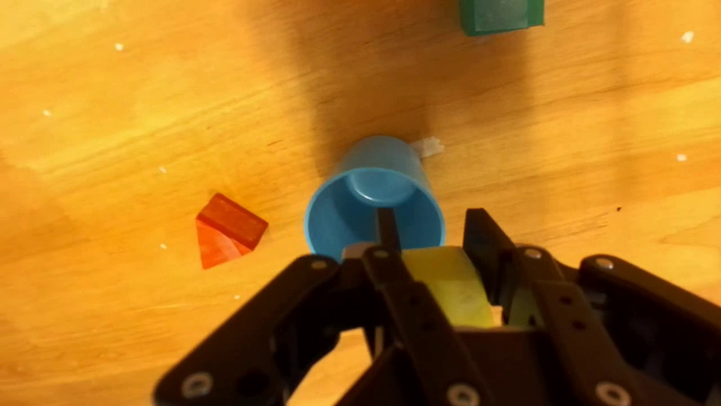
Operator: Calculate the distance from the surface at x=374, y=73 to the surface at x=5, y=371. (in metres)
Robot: ~0.54 meters
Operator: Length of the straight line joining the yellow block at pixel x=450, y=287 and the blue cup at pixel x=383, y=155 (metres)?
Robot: ~0.12 meters
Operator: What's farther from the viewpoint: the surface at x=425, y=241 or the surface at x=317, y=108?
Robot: the surface at x=317, y=108
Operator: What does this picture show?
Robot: A black robot gripper holds a yellow object over a wooden surface, close to a blue cup.
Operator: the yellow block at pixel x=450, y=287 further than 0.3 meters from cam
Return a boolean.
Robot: false
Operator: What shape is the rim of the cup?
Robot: The rim of the cup is round.
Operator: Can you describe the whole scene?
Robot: A black gripper reaches in from the bottom of the view with a yellow object between its fingers, next to an open blue cup. A red object lies to the left of the cup, and part of a green object shows at the top edge. Everything is on a light wooden surface with a few small white specks.
